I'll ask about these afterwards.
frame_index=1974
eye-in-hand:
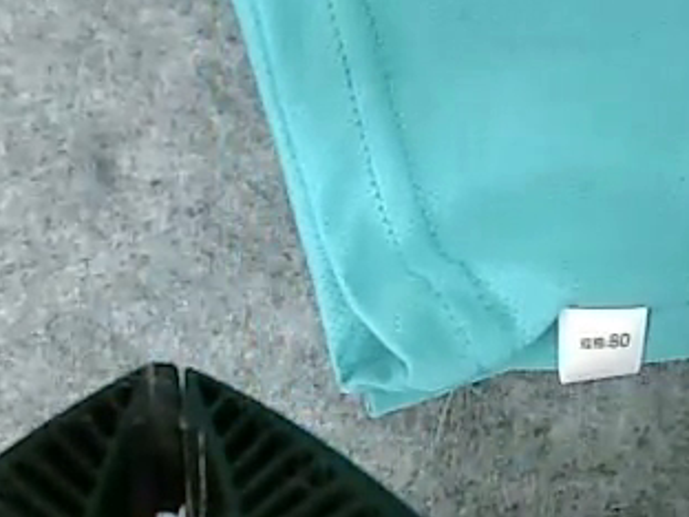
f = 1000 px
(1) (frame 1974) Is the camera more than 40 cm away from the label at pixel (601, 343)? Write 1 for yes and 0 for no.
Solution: 0
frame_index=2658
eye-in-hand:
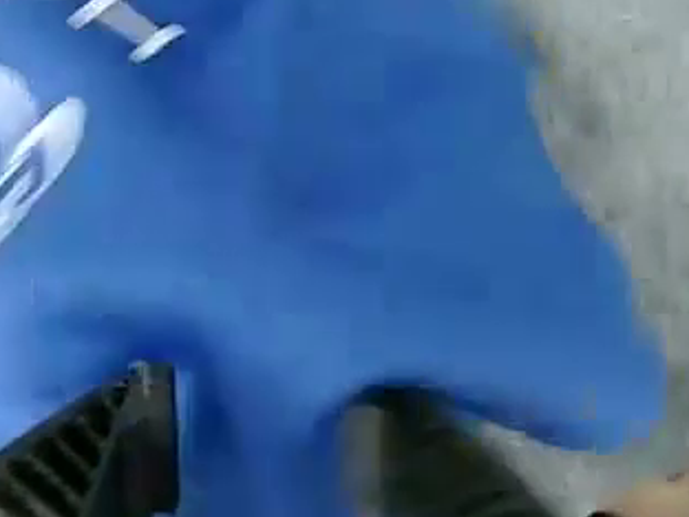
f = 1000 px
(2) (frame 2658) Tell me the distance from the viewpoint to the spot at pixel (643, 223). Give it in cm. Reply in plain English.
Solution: That's 29.4 cm.
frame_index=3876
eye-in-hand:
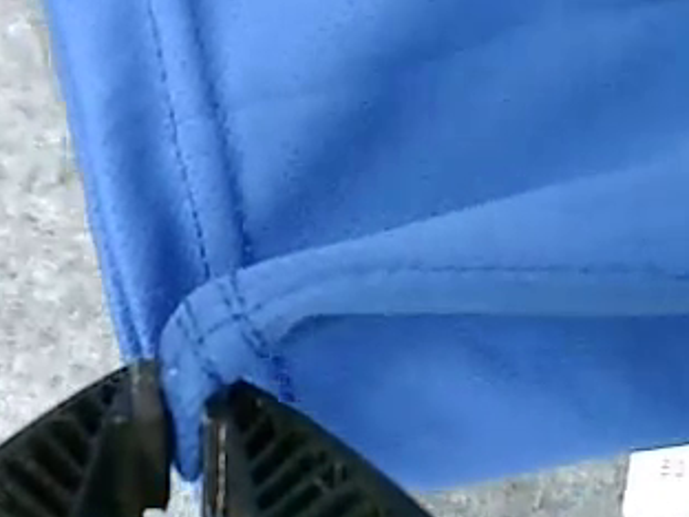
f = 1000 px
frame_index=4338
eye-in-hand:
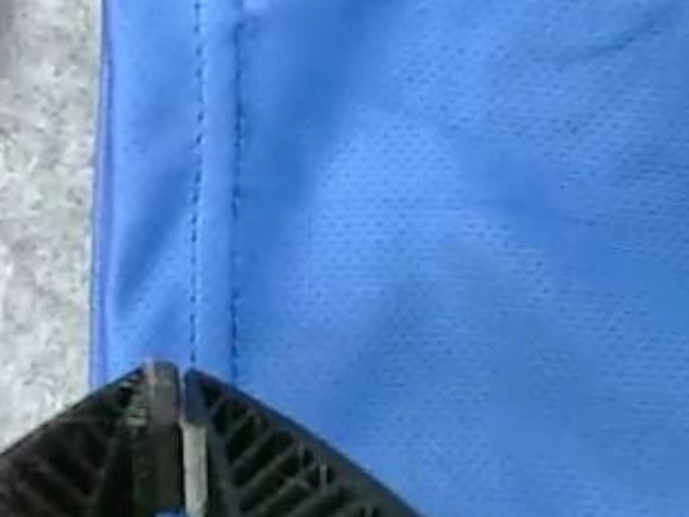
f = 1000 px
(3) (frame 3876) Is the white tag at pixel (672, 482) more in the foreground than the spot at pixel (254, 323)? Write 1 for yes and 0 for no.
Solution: 0
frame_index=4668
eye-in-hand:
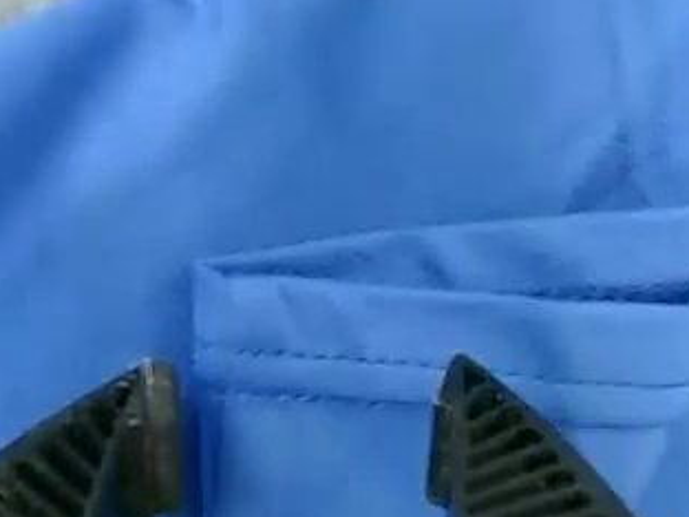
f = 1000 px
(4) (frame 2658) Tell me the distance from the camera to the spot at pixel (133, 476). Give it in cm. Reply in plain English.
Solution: The depth is 11.9 cm.
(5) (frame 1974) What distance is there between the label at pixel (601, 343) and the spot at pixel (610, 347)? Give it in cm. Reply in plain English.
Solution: roughly 0.2 cm
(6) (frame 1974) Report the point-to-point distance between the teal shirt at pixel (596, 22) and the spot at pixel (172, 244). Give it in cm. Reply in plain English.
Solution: Close to 8.7 cm.
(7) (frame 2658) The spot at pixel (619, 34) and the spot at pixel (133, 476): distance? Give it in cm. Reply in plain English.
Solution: Roughly 21.5 cm.
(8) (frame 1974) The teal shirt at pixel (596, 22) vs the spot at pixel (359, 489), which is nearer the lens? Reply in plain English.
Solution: The spot at pixel (359, 489) is nearer the lens.
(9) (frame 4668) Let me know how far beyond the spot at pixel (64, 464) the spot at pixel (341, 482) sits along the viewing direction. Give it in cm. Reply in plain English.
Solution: Roughly 3.3 cm.
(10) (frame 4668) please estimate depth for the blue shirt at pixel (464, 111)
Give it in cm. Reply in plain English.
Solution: The depth is 15.0 cm.
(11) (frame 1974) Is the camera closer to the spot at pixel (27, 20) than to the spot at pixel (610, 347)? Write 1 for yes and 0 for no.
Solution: 1
